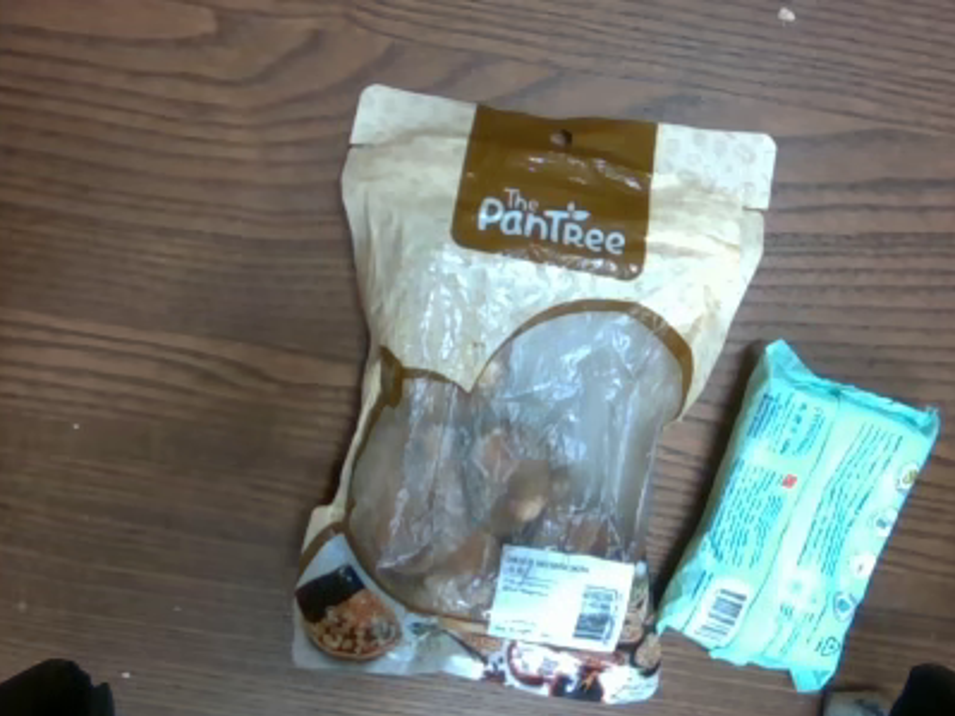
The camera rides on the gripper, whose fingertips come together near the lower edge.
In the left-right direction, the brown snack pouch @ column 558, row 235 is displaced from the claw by 3.0 centimeters to the right.
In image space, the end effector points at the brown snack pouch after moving up.
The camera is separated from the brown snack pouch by 27.8 centimeters.
